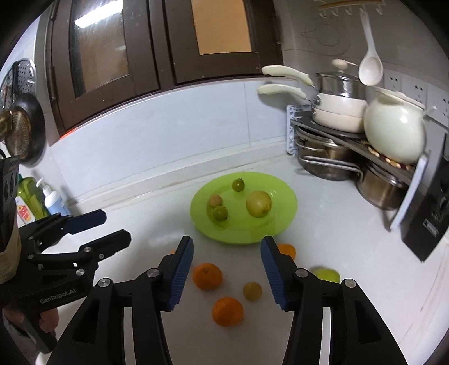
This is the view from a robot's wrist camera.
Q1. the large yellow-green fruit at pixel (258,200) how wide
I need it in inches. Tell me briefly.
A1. Looks like 1.9 inches.

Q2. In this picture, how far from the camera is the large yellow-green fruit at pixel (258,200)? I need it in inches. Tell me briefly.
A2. 12.3 inches, roughly.

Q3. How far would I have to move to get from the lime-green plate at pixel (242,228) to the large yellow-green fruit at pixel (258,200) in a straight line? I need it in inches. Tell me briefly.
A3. Approximately 2.3 inches.

